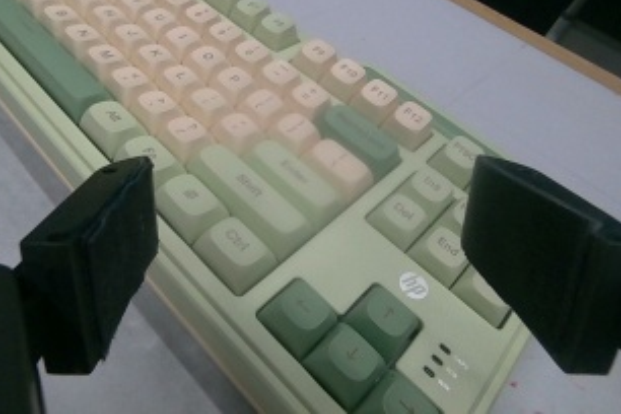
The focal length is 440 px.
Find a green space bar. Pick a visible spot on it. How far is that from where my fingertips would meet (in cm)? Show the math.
Where the fingertips would meet: at (309, 196), depth ≈ 11.2 cm
Green space bar: at (65, 80), depth ≈ 17.6 cm
Forward = object depth − fingertip depth = 17.6 − 11.2 = 6.4 cm
Right of the fingertips ≈ -9.3 cm
Down from the fingertips ≈ -4.3 cm
Distance = √(forward² + right² + down²) = √(6.4² + (-9.3)² + (-4.3)²) = 12.1 cm
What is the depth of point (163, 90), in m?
0.190
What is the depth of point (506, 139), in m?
0.272
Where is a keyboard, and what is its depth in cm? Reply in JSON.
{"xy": [136, 59], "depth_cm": 19.7}
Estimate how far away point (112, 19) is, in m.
0.210
